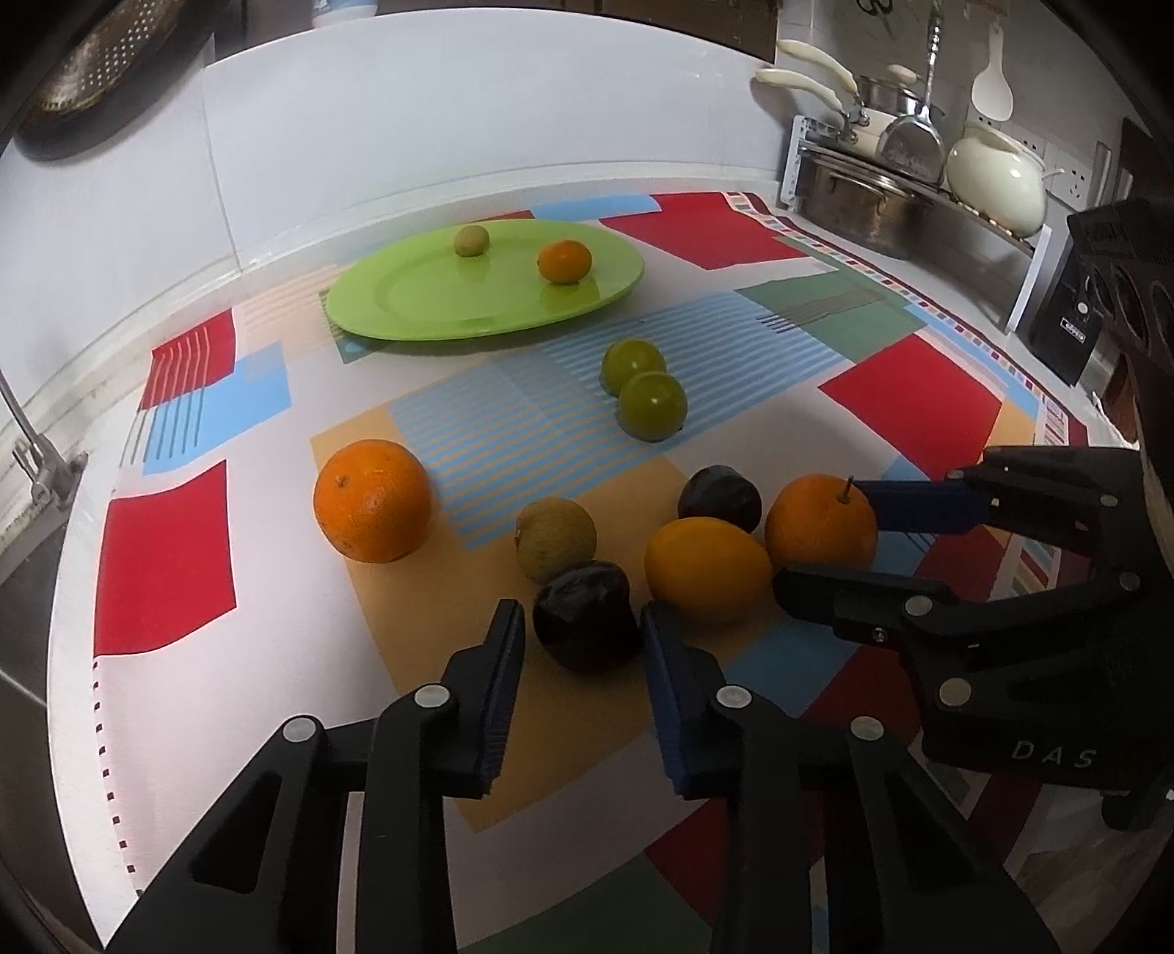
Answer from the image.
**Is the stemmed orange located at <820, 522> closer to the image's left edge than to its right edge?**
no

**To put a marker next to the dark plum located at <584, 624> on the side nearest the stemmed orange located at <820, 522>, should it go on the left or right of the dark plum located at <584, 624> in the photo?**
right

